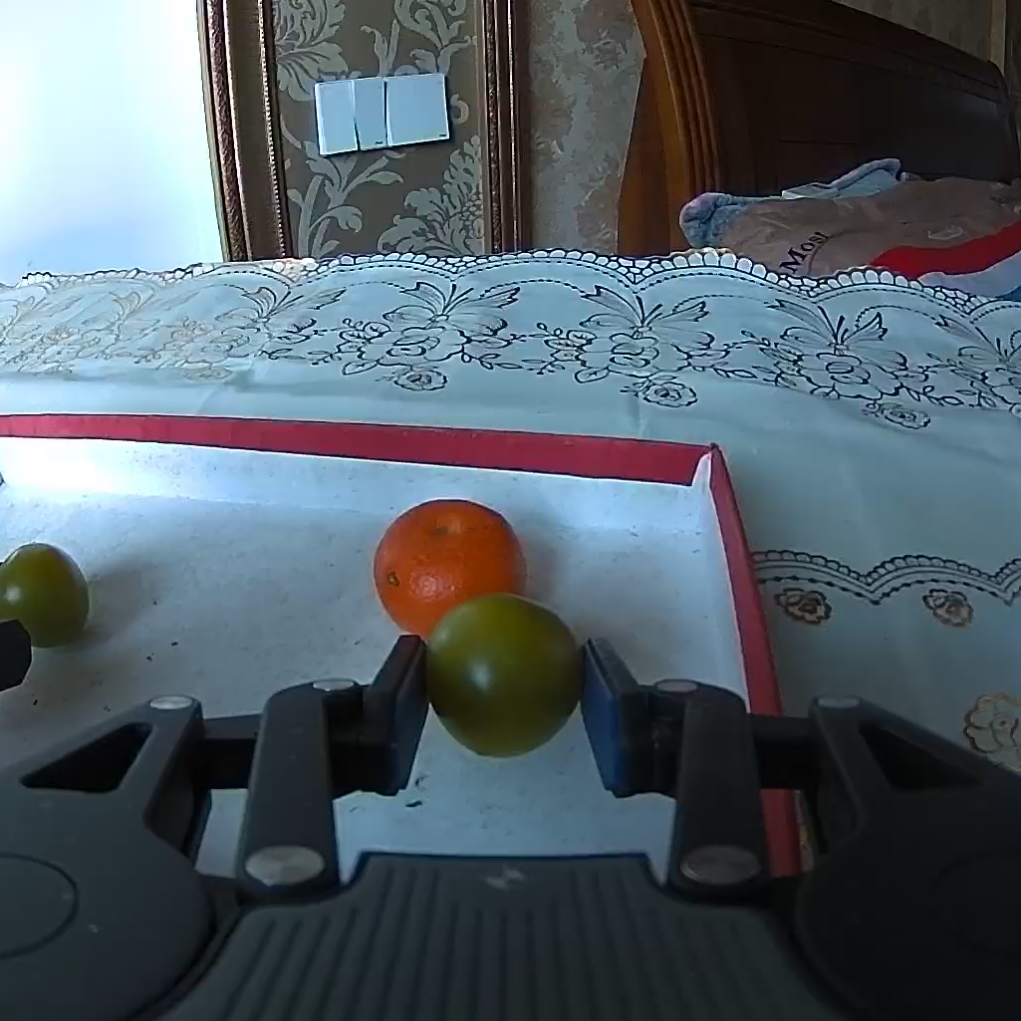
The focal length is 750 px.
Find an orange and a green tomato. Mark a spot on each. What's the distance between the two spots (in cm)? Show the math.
Orange: at (444, 553), depth ≈ 20.4 cm
Green tomato: at (500, 656), depth ≈ 12.9 cm
Offset in the image plane ≈ 1.9 cm
Depth offset = 20.4 - 12.9 = 7.5 cm
Distance = √(offset in the image plane² + depth offset²) = √(1.9² + 7.5²) = 7.7 cm
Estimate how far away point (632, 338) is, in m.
0.415
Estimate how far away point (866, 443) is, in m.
0.308
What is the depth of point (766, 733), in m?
0.086
